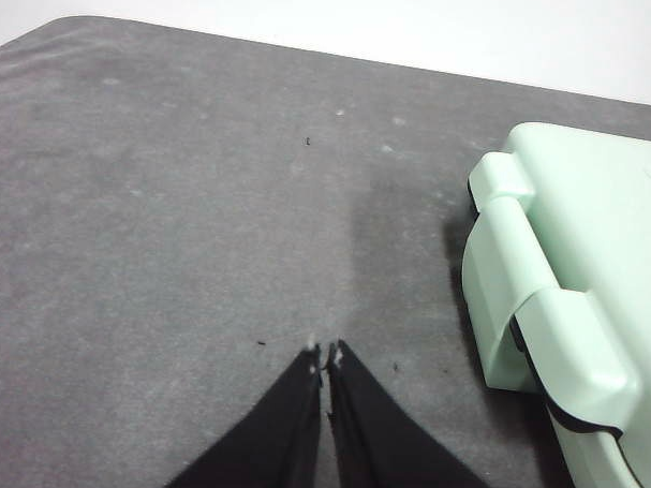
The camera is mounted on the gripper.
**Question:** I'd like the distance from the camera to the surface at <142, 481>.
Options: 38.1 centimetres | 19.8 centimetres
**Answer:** 19.8 centimetres

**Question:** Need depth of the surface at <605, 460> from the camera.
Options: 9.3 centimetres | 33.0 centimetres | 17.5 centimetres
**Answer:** 17.5 centimetres

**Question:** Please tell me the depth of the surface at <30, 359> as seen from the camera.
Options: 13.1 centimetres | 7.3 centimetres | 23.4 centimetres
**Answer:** 23.4 centimetres

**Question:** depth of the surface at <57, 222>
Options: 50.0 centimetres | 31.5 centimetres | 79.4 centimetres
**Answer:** 31.5 centimetres

